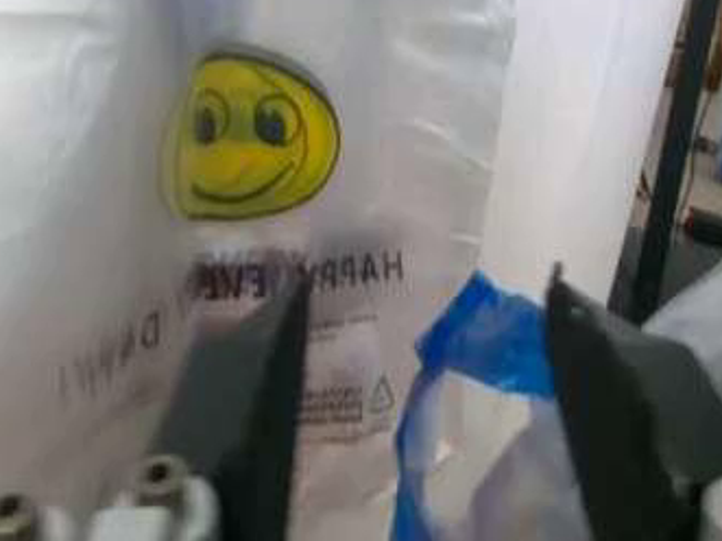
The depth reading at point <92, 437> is 28.4 cm.
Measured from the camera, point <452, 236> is 42.9 cm away.
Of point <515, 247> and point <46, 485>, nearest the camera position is point <46, 485>.
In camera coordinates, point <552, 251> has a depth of 63.1 cm.
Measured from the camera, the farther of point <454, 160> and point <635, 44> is point <635, 44>.
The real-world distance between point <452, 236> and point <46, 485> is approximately 25.3 cm.
